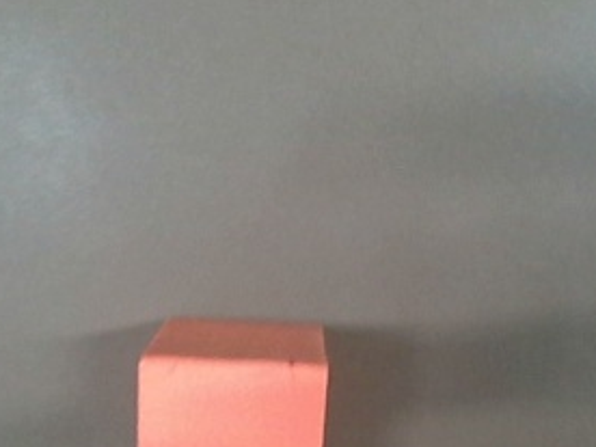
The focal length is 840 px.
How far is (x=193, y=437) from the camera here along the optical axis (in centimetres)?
26.1

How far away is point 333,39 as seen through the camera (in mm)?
308

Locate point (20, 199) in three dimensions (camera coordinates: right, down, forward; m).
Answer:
(-0.103, -0.008, 0.313)

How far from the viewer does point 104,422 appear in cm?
32.3

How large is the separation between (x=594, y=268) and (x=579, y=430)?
0.065 m

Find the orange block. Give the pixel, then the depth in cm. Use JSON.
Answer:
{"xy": [232, 428], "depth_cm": 26.1}

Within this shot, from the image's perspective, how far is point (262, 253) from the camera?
31.6cm

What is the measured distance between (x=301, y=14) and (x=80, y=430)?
178 millimetres

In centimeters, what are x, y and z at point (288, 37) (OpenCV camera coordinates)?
(-0.4, -6.5, 30.8)

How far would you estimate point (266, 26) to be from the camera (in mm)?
307

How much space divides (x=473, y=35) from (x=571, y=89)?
0.133ft

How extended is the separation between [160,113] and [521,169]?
0.133 m

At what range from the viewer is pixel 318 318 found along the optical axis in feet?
1.047

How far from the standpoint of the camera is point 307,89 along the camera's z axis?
31.0cm

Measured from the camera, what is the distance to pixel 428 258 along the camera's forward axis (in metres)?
0.317
